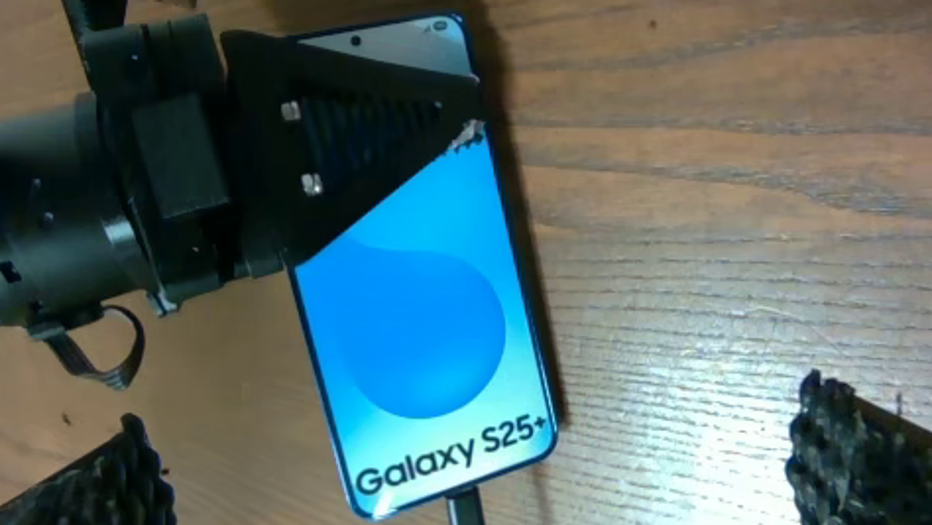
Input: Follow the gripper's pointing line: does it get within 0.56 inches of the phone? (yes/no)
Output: No
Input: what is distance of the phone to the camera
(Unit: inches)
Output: 8.1 inches
